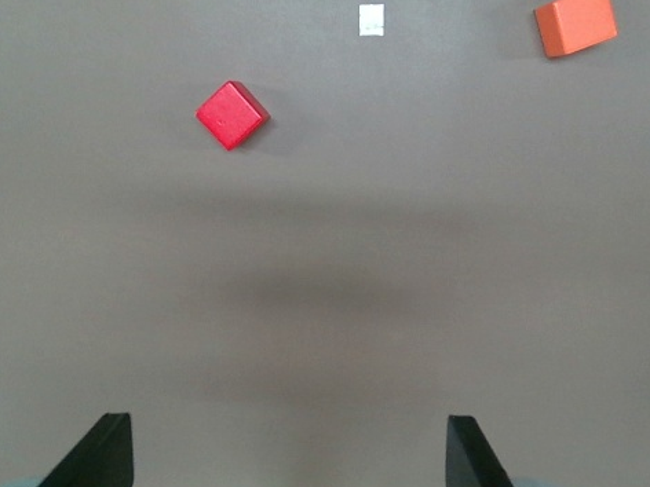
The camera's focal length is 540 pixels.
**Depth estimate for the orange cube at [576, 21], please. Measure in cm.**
47.8 centimetres

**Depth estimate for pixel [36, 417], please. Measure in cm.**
66.7 centimetres

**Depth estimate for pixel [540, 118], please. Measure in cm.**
54.2 centimetres

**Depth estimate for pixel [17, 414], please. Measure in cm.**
66.8 centimetres

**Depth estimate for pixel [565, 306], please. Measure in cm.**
60.1 centimetres

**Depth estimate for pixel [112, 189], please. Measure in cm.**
57.8 centimetres

